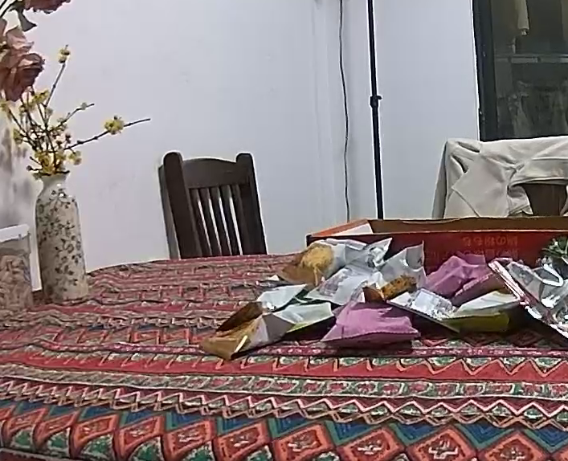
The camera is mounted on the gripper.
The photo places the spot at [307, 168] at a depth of 202.8 cm.
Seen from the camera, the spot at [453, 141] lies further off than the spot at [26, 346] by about 105.7 cm.
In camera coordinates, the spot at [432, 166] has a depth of 221.6 cm.
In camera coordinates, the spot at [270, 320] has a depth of 49.8 cm.
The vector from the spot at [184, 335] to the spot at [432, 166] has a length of 180.9 cm.
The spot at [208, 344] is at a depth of 50.3 cm.
